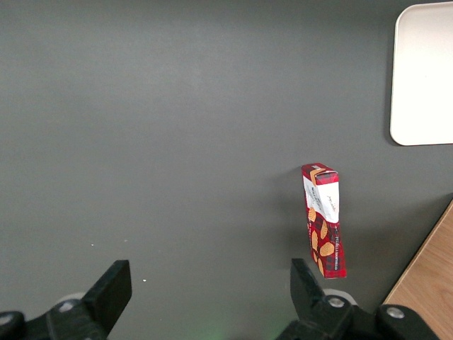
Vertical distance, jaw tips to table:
17.3in.
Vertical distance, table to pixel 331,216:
4.4in.
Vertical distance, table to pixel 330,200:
4.5in.
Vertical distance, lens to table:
23.2in.
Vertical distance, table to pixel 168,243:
0.0in.
